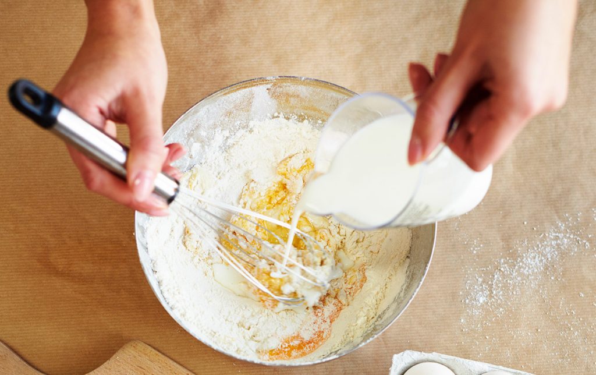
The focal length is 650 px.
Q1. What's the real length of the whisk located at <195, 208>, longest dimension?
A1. approx. 30.1cm

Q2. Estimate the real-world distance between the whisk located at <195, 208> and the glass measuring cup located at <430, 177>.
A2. approx. 22.2cm

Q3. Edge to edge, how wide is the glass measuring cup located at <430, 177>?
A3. approx. 10.6cm

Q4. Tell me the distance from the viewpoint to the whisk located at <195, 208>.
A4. approx. 54.3cm

